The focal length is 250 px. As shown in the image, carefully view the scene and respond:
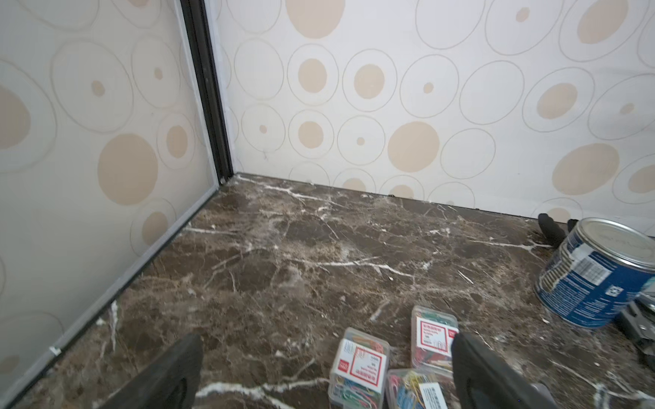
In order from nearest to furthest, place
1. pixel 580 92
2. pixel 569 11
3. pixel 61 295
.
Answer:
pixel 61 295 < pixel 569 11 < pixel 580 92

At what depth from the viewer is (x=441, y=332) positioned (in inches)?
11.49

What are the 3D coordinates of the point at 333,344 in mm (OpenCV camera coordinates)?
(7, 157, 298)

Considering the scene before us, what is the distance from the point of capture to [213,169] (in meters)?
0.612

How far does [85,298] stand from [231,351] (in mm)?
243

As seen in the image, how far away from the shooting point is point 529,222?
0.516m

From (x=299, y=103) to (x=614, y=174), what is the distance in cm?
64.6

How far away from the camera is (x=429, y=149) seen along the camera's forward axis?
1.751ft

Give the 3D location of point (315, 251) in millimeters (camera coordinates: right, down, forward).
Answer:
(-21, 73, 413)

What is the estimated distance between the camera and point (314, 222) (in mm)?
473

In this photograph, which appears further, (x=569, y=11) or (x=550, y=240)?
(x=550, y=240)

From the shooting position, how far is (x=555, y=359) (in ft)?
0.985

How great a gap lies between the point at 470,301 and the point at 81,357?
48.2 cm

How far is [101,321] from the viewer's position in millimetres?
300

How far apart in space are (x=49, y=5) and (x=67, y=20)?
0.056ft

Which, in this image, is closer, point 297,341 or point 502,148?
point 297,341

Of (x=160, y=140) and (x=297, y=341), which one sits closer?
(x=297, y=341)

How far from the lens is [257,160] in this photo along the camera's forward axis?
2.018ft

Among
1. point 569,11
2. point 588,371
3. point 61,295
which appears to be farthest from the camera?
point 569,11

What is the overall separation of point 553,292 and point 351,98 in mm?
441

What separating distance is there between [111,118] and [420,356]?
0.496 m

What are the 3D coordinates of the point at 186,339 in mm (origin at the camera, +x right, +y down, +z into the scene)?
(-49, 44, 87)

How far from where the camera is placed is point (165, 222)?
480 mm
